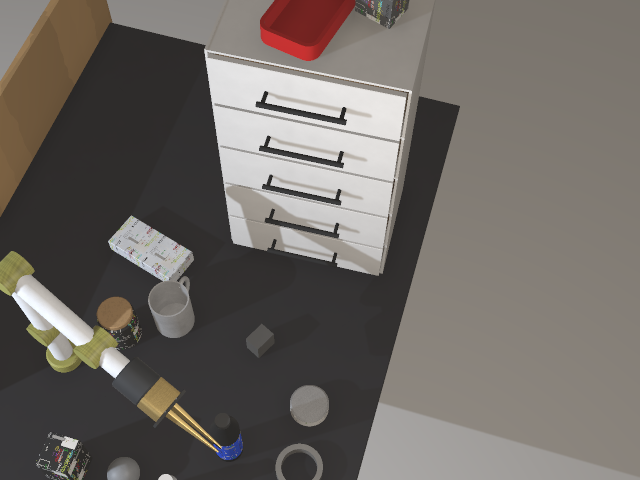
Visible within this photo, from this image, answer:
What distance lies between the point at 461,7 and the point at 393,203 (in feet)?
7.18

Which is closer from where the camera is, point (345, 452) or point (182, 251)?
point (345, 452)

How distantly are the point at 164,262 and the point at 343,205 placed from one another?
476 millimetres

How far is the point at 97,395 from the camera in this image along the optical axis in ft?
6.36

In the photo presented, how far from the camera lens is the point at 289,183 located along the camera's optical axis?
6.033ft

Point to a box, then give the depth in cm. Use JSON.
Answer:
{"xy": [151, 250], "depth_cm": 207.7}

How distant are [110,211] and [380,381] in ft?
2.58

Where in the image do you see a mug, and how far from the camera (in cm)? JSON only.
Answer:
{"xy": [171, 303], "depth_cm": 204.7}

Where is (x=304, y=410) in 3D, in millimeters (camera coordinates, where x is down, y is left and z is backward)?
(366, 33, -1892)

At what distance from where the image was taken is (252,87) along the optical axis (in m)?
1.59

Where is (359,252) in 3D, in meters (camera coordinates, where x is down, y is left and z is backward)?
(0.029, -0.090, -2.015)

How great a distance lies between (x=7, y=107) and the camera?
6.767 feet

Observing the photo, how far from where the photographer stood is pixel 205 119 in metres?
2.32

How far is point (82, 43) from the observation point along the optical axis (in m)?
2.35

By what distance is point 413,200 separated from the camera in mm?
2205

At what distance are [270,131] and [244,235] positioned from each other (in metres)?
0.44

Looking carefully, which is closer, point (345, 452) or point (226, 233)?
point (345, 452)

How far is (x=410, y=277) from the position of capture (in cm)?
209.6

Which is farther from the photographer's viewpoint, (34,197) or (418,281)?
(418,281)
